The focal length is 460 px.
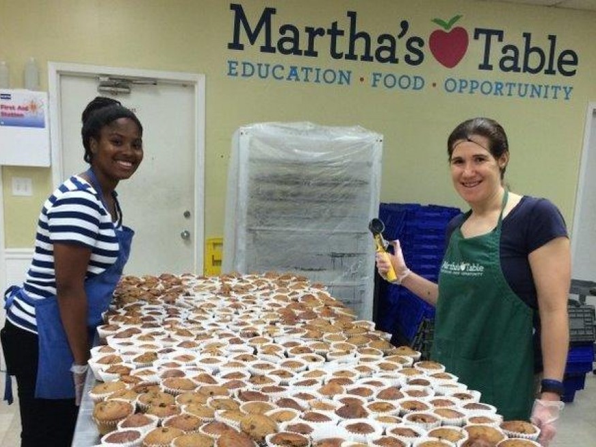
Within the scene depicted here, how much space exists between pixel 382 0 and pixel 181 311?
313 centimetres

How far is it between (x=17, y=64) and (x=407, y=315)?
11.0 ft

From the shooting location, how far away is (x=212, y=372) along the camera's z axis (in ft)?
4.34

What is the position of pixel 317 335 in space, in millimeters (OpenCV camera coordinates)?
(67, 392, 1616)

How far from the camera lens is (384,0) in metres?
3.78

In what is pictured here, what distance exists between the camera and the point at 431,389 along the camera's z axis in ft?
4.10

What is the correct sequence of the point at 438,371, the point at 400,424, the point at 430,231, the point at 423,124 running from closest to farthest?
the point at 400,424
the point at 438,371
the point at 430,231
the point at 423,124

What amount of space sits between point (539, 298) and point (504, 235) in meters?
0.21

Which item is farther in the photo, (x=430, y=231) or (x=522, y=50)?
(x=522, y=50)

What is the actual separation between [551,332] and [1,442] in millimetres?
2805

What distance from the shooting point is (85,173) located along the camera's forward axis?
5.12 ft

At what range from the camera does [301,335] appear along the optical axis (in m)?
1.62

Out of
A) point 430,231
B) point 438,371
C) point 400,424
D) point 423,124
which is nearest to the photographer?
point 400,424

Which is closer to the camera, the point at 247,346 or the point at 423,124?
the point at 247,346

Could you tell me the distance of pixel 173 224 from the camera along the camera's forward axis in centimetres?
383

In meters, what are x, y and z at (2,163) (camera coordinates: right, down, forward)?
(-2.14, -0.44, 3.35)

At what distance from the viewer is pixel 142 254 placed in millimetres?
3828

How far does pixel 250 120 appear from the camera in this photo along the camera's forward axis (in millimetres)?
3750

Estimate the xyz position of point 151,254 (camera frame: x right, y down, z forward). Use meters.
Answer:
(-1.21, 0.26, 3.84)

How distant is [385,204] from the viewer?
12.6 feet

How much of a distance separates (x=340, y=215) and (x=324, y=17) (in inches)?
65.5

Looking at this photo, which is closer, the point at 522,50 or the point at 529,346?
the point at 529,346

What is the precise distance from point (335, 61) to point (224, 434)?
11.0 feet
